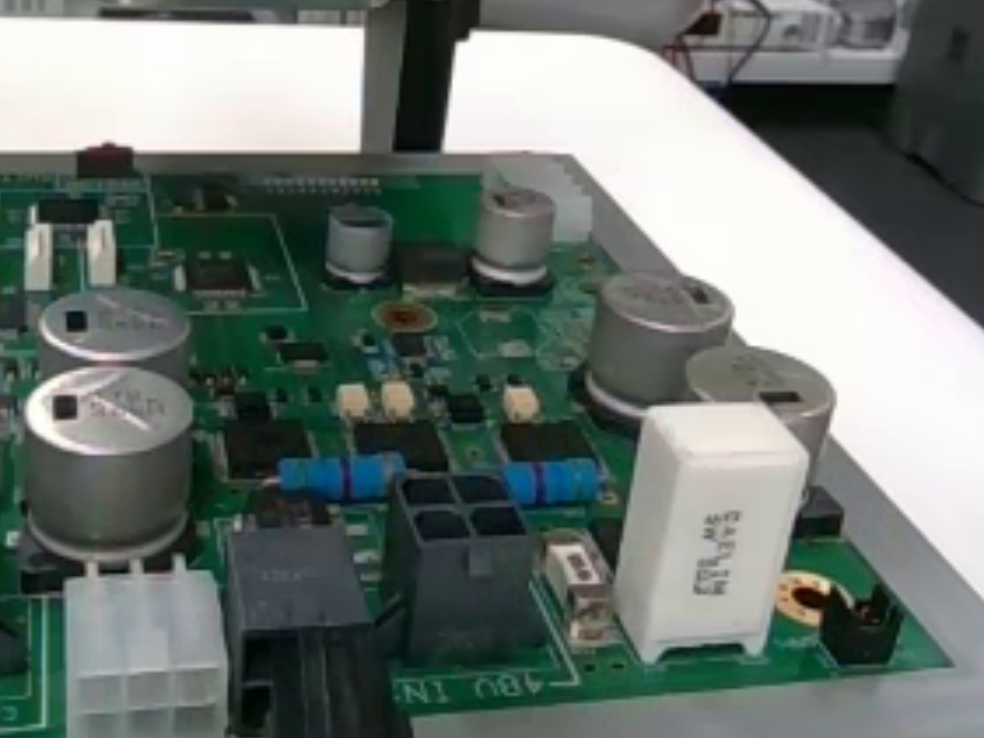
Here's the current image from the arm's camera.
Operator: Which way does the black header at (295, 578) slide in the picture if it's pulled toward the white relay block at (709, 522), right or left?
A) right B) left
Robot: A) right
Operator: Suppose the frame were flipped horizontally; would the small black plug at (334, 729) then be leftward of the white relay block at (709, 522)?
A) no B) yes
Robot: A) no
